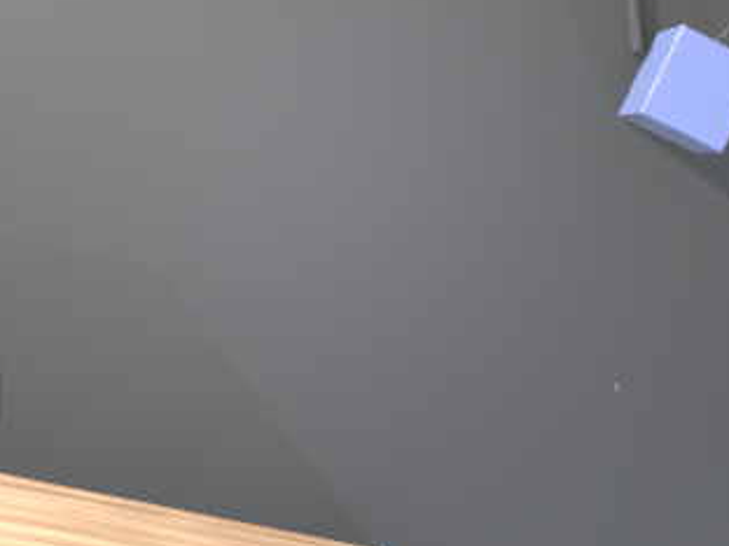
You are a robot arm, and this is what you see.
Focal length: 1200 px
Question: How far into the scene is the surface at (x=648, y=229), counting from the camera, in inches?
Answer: approx. 15.6 in

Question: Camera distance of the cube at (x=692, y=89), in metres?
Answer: approx. 0.365 m

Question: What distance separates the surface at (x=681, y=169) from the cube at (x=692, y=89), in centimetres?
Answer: approx. 3.8 cm

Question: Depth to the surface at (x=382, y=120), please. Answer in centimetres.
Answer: approx. 39.1 cm

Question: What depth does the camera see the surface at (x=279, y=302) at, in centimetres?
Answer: approx. 39.6 cm

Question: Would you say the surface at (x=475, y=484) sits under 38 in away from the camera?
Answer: yes

